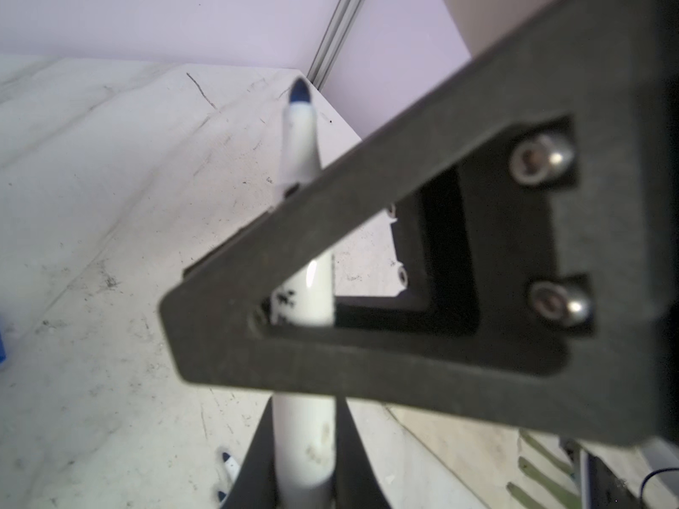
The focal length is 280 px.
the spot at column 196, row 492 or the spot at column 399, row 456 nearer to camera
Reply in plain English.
The spot at column 196, row 492, by the look of it.
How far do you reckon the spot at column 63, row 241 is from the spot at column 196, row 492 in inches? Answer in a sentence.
I get 7.7 inches.
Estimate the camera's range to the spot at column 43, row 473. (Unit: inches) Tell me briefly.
Estimated at 5.6 inches.
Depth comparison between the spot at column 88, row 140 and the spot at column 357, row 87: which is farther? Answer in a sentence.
The spot at column 357, row 87 sits farther back.
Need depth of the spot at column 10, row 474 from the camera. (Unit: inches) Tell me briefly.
5.3 inches.
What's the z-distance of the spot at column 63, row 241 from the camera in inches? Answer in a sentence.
The spot at column 63, row 241 sits about 7.9 inches away.
